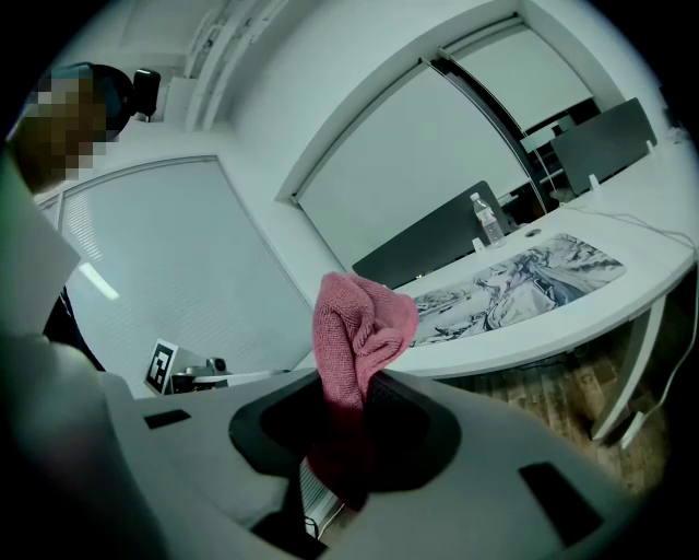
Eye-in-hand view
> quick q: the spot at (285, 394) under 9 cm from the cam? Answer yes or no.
Yes.
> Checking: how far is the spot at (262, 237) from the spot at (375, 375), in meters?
1.105 m.
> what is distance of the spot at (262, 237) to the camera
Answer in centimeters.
97.2 cm.
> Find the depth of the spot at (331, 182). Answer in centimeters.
102.8 cm.
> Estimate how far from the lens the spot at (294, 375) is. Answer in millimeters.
85 mm.
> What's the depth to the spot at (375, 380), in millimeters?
85 mm.
